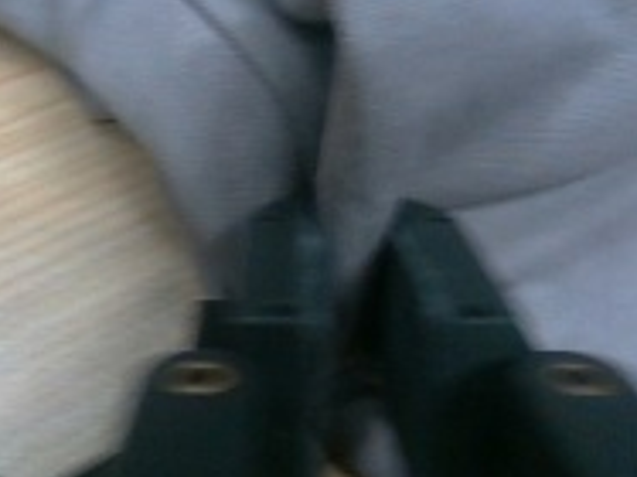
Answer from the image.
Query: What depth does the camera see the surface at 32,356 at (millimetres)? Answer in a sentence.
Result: The distance from the camera to the surface at 32,356 is 108 mm.
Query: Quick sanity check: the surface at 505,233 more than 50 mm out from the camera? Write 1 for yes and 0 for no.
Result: 1
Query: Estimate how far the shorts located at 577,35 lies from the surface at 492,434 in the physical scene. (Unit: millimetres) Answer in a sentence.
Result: A straight line from the surface at 492,434 to the shorts located at 577,35 would be 57 mm long.
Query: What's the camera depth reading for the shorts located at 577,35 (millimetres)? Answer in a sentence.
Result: From the viewpoint of this photo, the shorts located at 577,35 are 102 mm away.
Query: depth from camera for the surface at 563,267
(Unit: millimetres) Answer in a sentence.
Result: By my estimate, the surface at 563,267 is 107 mm from the camera.
